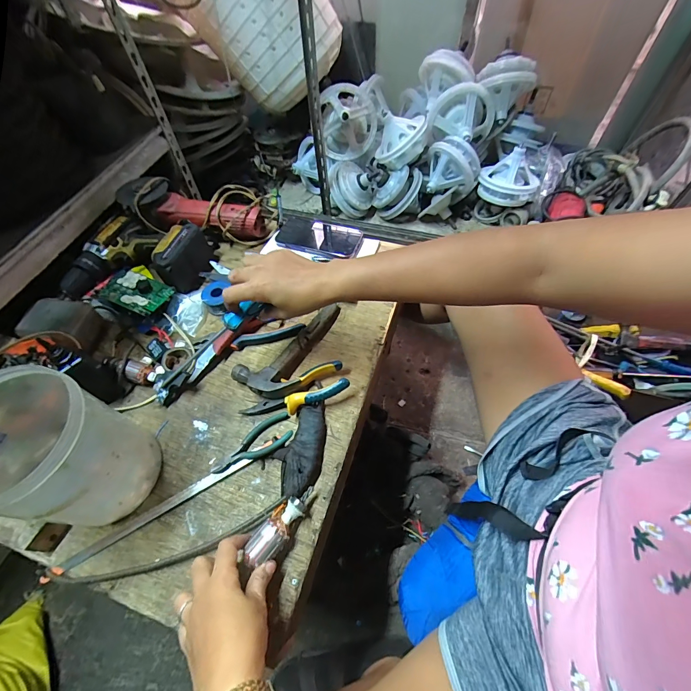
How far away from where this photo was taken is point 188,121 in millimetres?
863

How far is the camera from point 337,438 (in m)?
0.471

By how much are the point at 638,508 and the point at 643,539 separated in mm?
20

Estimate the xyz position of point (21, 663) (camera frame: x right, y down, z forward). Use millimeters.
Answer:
(-537, 528, 566)

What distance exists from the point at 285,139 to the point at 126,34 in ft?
1.290

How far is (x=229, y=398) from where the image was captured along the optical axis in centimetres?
51.1

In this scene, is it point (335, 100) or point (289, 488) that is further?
point (335, 100)

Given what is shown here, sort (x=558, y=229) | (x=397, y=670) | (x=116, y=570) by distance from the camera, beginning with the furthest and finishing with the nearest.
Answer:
(x=116, y=570) > (x=397, y=670) > (x=558, y=229)

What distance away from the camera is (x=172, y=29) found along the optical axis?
78.7cm

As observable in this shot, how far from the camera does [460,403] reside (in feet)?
2.747

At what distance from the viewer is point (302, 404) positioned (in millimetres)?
485

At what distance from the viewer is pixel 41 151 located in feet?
2.080

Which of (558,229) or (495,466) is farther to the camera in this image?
(495,466)

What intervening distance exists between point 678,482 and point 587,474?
0.658 feet

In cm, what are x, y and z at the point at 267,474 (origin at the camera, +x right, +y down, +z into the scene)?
(-10.3, 17.1, 45.1)

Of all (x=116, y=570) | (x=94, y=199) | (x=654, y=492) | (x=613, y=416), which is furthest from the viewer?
(x=94, y=199)

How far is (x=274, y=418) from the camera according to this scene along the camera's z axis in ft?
1.582

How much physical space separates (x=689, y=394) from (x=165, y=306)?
1017 mm

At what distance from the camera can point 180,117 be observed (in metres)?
0.845

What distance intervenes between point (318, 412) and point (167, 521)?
0.228m

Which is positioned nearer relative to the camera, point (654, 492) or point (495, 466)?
point (654, 492)

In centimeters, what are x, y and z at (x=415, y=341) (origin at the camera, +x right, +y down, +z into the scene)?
(19.2, -1.1, 93.6)

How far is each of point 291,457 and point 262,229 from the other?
0.465m
